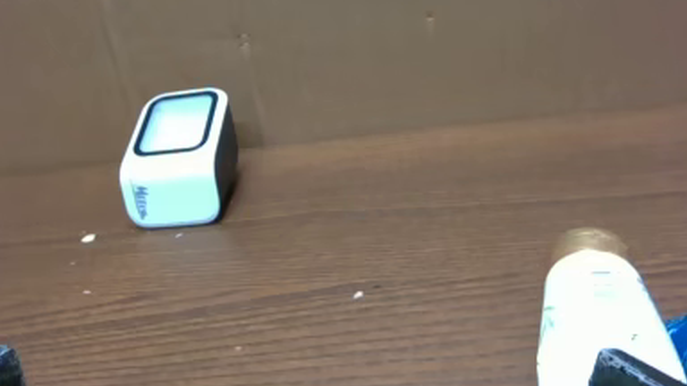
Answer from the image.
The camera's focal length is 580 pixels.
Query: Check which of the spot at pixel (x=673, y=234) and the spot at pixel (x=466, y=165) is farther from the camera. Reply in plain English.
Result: As for the spot at pixel (x=673, y=234) and the spot at pixel (x=466, y=165), the farther away is the spot at pixel (x=466, y=165).
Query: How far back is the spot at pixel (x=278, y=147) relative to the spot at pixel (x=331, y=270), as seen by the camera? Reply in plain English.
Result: Relative to the camera, the spot at pixel (x=278, y=147) is deeper than the spot at pixel (x=331, y=270) by 21.1 cm.
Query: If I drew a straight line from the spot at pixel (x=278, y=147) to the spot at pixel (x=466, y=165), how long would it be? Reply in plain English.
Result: The real-world distance between the spot at pixel (x=278, y=147) and the spot at pixel (x=466, y=165) is approximately 21.1 cm.
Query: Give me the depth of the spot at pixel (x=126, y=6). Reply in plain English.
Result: Along the camera's viewing axis, the spot at pixel (x=126, y=6) is 59.0 cm out.
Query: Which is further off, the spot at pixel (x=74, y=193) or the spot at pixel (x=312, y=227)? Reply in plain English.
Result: Of the spot at pixel (x=74, y=193) and the spot at pixel (x=312, y=227), the more remote from the camera is the spot at pixel (x=74, y=193).
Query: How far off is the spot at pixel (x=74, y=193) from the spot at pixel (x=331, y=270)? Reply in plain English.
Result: The vector from the spot at pixel (x=331, y=270) to the spot at pixel (x=74, y=193) has a length of 34.6 cm.
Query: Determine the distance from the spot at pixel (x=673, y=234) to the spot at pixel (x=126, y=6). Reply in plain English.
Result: The distance separating the spot at pixel (x=673, y=234) and the spot at pixel (x=126, y=6) is roughly 53.7 cm.
